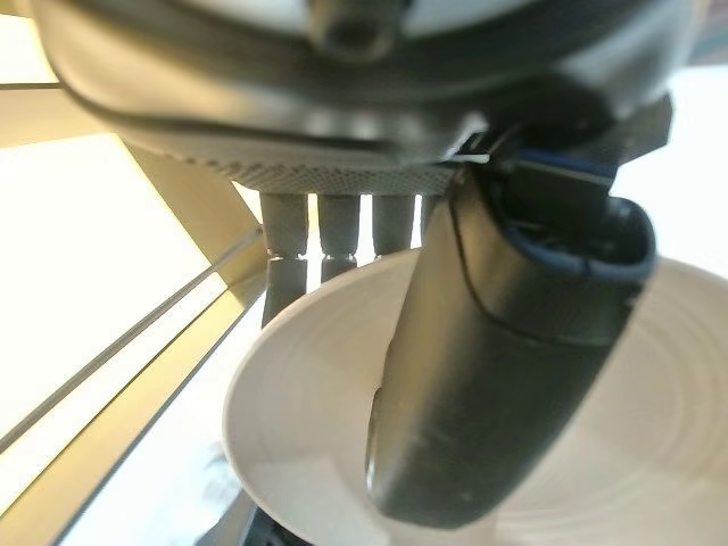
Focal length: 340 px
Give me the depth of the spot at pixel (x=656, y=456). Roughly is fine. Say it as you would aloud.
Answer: Thirteen centimetres.
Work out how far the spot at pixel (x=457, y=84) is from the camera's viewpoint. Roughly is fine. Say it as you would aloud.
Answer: Five centimetres.
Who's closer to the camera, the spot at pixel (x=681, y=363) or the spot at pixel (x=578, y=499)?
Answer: The spot at pixel (x=681, y=363).
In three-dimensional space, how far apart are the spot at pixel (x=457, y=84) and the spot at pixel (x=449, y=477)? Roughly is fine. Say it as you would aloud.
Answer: Seven centimetres.
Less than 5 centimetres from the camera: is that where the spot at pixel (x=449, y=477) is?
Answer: Nope.
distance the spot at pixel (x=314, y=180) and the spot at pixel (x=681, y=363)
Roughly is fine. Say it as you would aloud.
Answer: Twelve centimetres.
